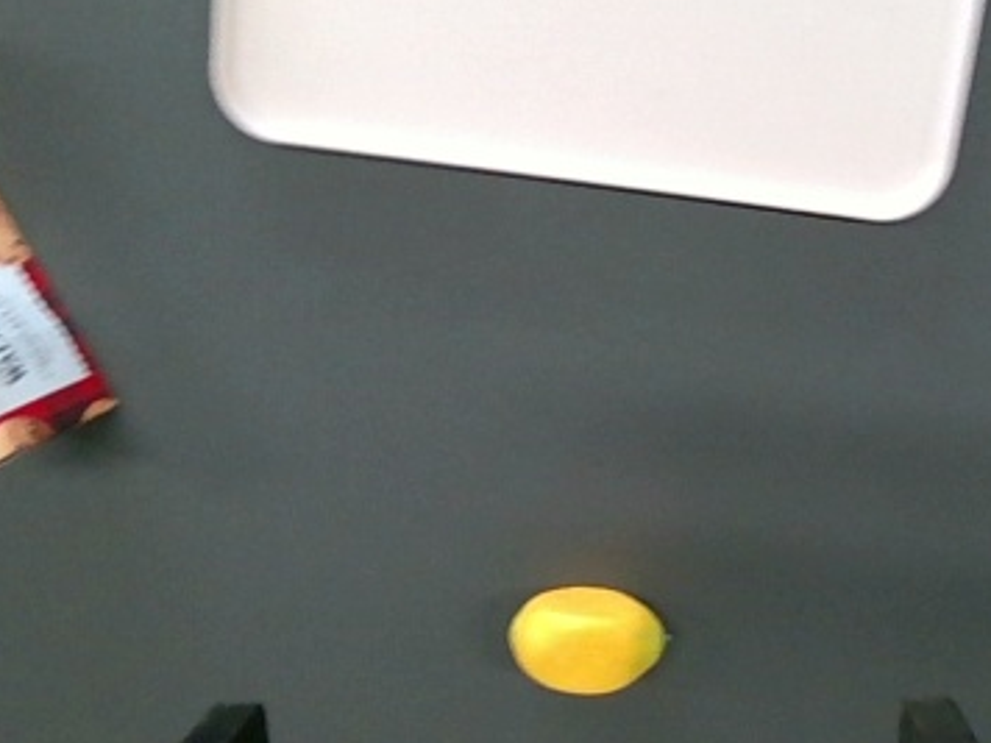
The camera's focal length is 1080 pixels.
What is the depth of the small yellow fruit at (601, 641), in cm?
59.5
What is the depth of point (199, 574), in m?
0.619
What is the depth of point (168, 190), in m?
0.569
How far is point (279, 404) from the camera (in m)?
0.595
